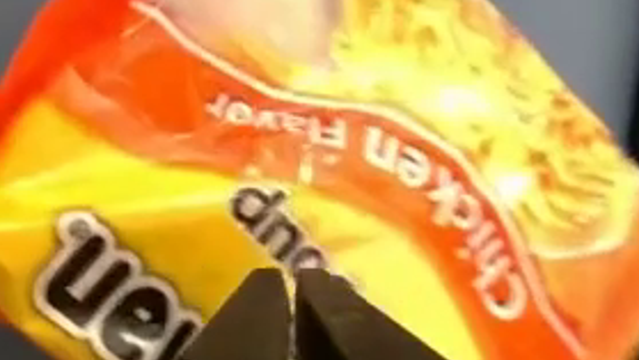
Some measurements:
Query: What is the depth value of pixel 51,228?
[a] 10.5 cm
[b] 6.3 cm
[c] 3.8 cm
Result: [a] 10.5 cm
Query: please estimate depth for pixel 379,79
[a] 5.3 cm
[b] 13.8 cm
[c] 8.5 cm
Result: [b] 13.8 cm
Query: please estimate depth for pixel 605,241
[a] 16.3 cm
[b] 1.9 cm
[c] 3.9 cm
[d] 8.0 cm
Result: [a] 16.3 cm
